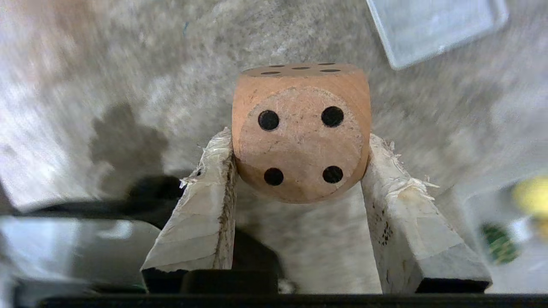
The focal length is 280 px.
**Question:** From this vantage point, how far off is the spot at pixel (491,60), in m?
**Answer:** Approximately 0.447 m.

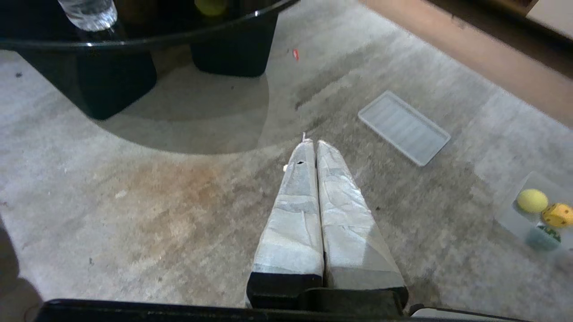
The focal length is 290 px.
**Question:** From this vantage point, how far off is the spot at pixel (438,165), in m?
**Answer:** Approximately 0.886 m.

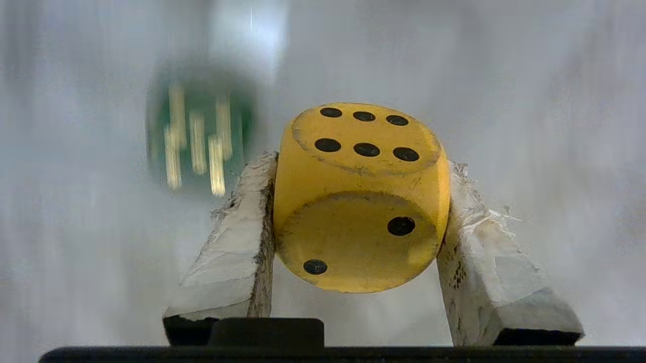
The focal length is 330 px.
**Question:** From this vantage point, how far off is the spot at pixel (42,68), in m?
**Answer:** Approximately 0.186 m.

